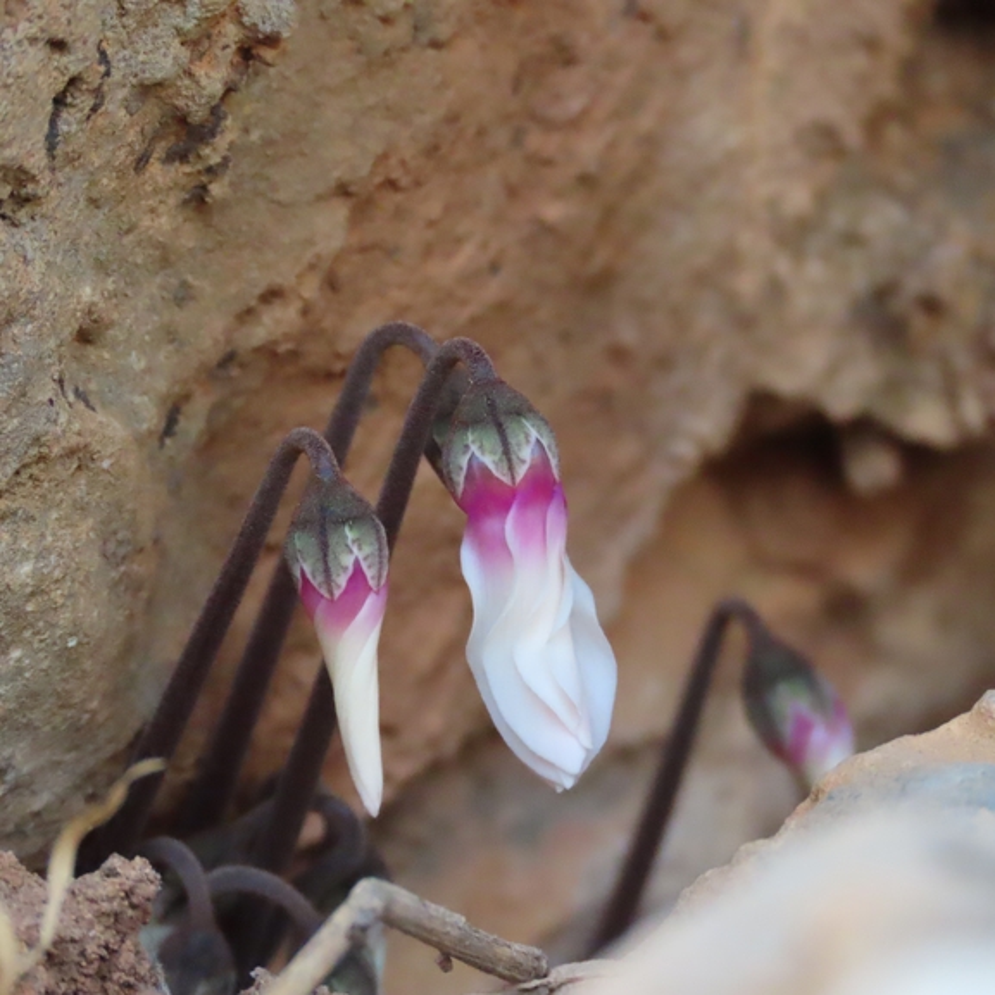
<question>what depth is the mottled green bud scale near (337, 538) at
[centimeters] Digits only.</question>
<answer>10.8</answer>
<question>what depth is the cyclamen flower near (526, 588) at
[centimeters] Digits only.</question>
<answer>10.8</answer>
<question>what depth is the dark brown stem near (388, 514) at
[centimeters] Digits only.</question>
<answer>11.7</answer>
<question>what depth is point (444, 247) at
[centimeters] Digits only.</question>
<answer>13.6</answer>
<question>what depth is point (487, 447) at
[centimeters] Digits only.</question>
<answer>10.9</answer>
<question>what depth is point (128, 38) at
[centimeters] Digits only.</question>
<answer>11.1</answer>
